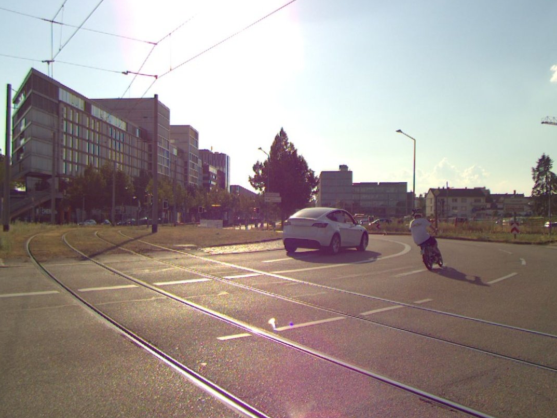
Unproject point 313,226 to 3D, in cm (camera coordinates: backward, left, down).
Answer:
(-1703, -114, 56)

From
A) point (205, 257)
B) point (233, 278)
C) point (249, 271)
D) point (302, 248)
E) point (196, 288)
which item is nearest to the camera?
point (196, 288)

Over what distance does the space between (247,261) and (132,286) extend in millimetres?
5013

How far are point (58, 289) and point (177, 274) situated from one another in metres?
2.81

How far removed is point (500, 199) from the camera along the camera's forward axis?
3776 centimetres

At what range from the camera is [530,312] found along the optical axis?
7.86 m

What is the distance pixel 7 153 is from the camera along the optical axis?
3022cm

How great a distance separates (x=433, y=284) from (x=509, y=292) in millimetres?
1411

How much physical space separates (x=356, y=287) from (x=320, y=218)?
25.3 feet

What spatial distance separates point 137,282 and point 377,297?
14.5 ft

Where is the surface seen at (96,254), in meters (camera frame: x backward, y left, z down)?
(-14.39, 5.21, 1.24)

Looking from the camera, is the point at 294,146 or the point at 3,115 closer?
the point at 3,115

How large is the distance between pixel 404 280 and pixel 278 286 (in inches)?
114

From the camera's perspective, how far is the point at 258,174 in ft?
257

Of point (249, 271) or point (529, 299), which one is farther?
point (249, 271)

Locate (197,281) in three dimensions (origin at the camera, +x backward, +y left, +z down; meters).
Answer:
(-9.83, 1.58, 1.35)

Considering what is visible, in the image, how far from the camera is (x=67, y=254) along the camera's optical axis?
46.6 feet

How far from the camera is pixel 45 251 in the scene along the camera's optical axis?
596 inches

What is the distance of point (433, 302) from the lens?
8447 mm

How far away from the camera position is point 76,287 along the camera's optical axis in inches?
353

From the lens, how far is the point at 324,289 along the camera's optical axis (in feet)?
30.7

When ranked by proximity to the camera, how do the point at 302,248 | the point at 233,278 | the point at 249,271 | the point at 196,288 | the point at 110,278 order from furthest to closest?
1. the point at 302,248
2. the point at 249,271
3. the point at 233,278
4. the point at 110,278
5. the point at 196,288
